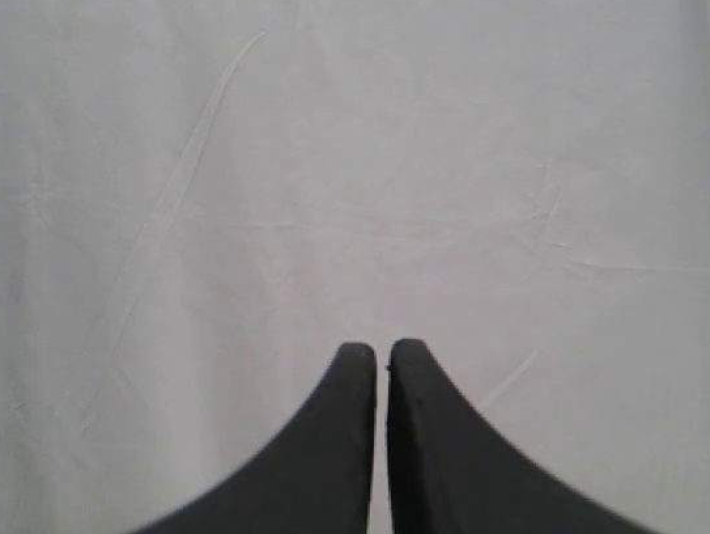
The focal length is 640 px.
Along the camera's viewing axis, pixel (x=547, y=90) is 76.7 centimeters out.
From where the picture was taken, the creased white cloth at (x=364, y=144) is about 78.1 centimeters away.
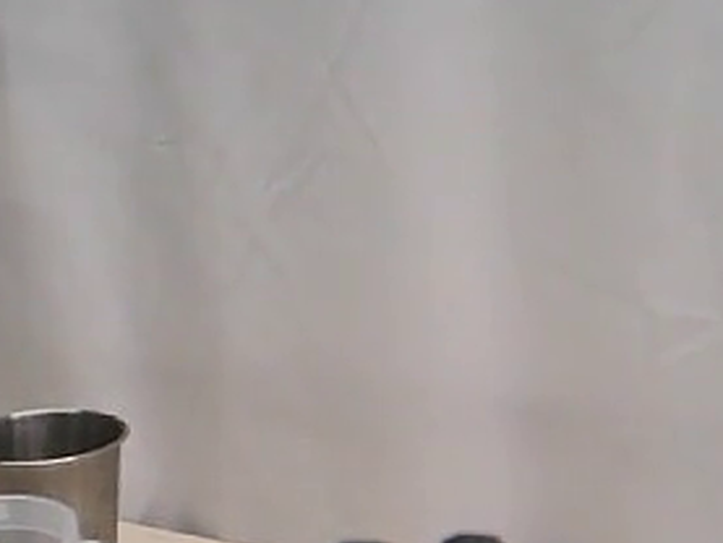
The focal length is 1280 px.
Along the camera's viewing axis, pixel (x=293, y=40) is 80.3 centimeters out.
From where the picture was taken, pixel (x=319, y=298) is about 82.1 centimeters away.
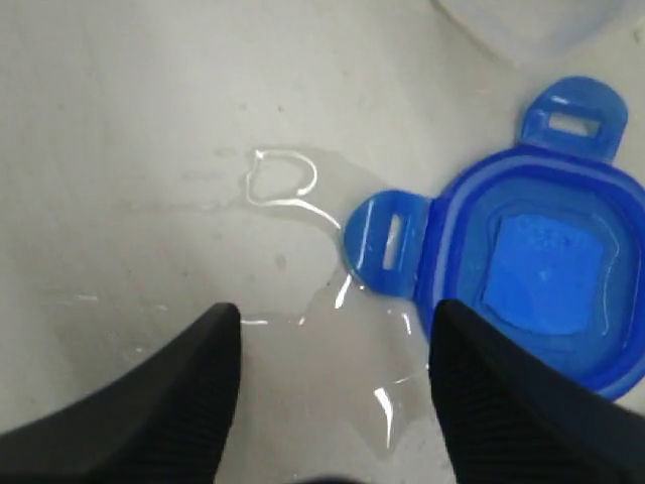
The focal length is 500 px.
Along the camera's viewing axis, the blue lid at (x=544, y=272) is 15.9 centimeters out.
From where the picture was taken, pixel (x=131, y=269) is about 14.3 centimeters away.
